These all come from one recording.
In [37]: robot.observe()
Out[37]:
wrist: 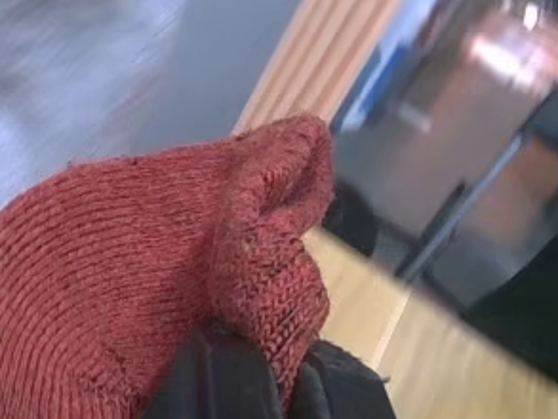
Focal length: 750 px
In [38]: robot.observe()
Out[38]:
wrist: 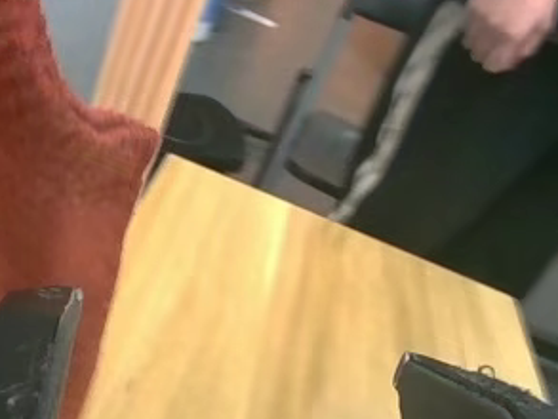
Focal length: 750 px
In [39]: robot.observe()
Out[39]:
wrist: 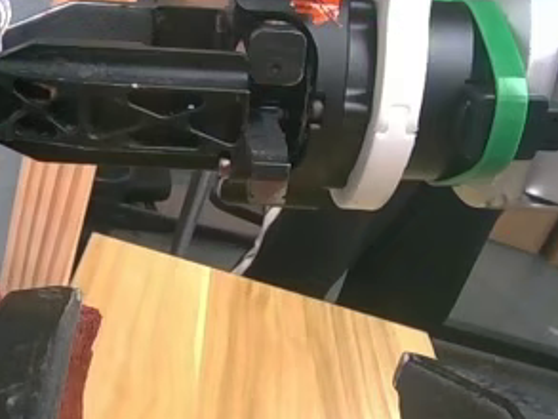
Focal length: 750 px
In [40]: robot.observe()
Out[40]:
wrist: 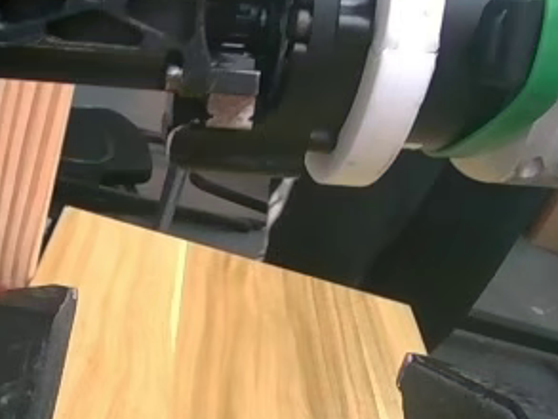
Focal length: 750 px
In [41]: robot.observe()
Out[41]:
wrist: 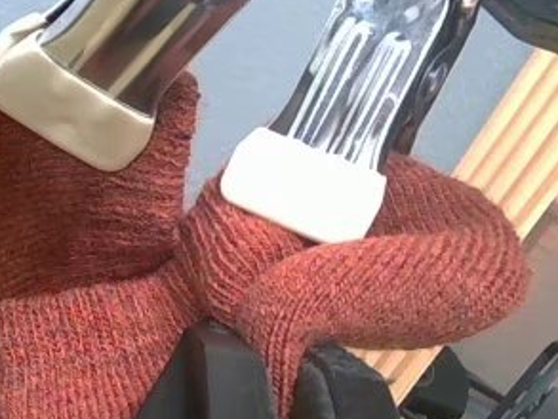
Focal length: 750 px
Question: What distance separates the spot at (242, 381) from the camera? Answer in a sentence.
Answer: The scene depth at the spot at (242, 381) is 74 millimeters.

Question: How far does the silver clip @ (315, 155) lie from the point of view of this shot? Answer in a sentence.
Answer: From the look of it, the silver clip @ (315, 155) is 105 millimeters from the camera.

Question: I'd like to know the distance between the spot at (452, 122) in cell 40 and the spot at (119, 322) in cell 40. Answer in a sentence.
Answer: The 3D distance between the spot at (452, 122) in cell 40 and the spot at (119, 322) in cell 40 comes to 361 millimeters.

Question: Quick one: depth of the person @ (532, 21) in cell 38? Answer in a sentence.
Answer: Seen from the camera, the person @ (532, 21) in cell 38 lies at a depth of 827 millimeters.

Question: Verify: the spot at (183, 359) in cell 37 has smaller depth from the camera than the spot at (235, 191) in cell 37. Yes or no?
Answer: Yes.

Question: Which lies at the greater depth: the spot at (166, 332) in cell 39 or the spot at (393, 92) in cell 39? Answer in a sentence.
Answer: Of the two, the spot at (166, 332) in cell 39 and the spot at (393, 92) in cell 39, the farther is the spot at (166, 332) in cell 39.

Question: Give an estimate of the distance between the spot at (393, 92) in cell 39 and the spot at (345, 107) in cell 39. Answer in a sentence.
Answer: From the spot at (393, 92) in cell 39 to the spot at (345, 107) in cell 39 it is 11 millimeters.

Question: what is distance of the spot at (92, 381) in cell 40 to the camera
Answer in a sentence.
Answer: The camera is separated from the spot at (92, 381) in cell 40 by 424 millimeters.

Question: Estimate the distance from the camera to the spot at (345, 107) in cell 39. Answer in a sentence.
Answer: In camera coordinates, the spot at (345, 107) in cell 39 has a depth of 177 millimeters.

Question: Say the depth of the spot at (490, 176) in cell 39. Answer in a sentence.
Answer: From where the picture was taken, the spot at (490, 176) in cell 39 is about 201 millimeters away.

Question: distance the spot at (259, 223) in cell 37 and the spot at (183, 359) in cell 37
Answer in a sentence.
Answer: The real-world distance between the spot at (259, 223) in cell 37 and the spot at (183, 359) in cell 37 is approximately 22 millimeters.

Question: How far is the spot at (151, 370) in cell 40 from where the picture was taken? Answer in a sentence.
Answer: Looking through the camera, the spot at (151, 370) in cell 40 is about 441 millimeters away.

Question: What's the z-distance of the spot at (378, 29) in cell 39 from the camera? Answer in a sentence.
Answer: Measured from the camera, the spot at (378, 29) in cell 39 is 178 millimeters away.

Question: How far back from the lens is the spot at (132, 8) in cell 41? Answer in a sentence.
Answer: From the look of it, the spot at (132, 8) in cell 41 is 91 millimeters from the camera.

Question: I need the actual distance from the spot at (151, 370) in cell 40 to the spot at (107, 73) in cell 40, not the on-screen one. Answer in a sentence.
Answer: The direct distance between the spot at (151, 370) in cell 40 and the spot at (107, 73) in cell 40 works out to 335 millimeters.

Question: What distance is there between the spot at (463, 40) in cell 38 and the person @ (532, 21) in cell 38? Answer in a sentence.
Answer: distance from the spot at (463, 40) in cell 38 to the person @ (532, 21) in cell 38 is roughly 72 millimeters

